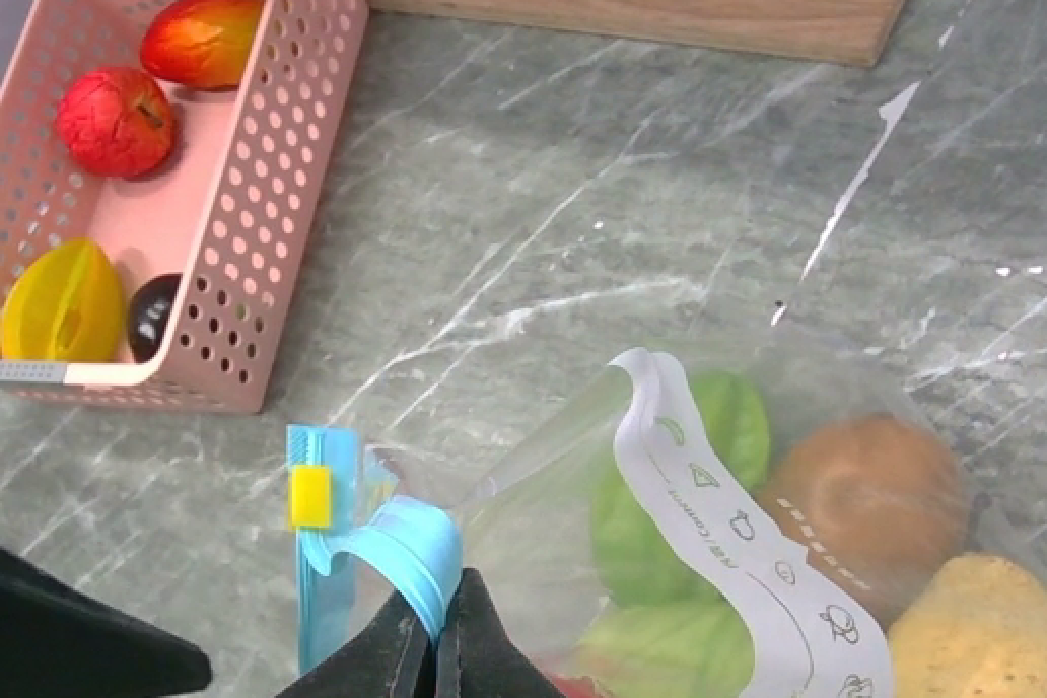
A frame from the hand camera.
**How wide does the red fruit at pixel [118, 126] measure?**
0.069 metres

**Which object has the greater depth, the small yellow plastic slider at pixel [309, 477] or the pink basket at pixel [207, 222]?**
the pink basket

